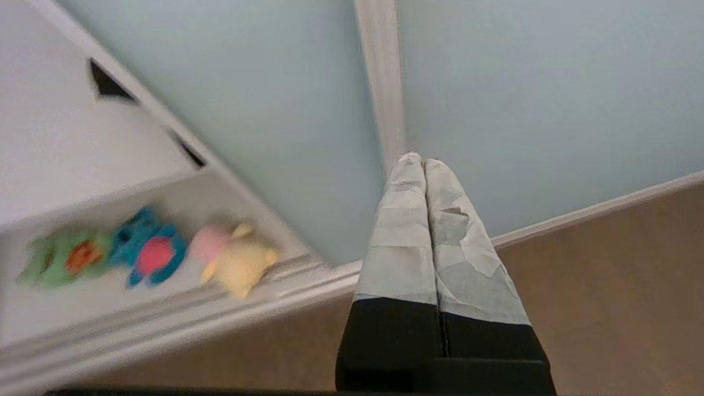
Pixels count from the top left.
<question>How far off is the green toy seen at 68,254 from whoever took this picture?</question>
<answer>Approximately 87.0 cm</answer>
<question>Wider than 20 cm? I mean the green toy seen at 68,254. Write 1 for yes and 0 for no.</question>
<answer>0</answer>
